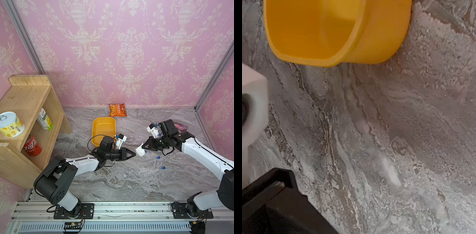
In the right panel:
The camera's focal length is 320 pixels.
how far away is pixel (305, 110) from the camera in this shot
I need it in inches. 17.1 in
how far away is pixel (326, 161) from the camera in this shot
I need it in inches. 15.5 in
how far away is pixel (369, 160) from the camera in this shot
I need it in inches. 13.2 in
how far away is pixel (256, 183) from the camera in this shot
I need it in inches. 7.9 in
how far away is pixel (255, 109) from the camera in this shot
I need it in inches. 6.0 in
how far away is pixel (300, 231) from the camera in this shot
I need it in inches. 6.7 in
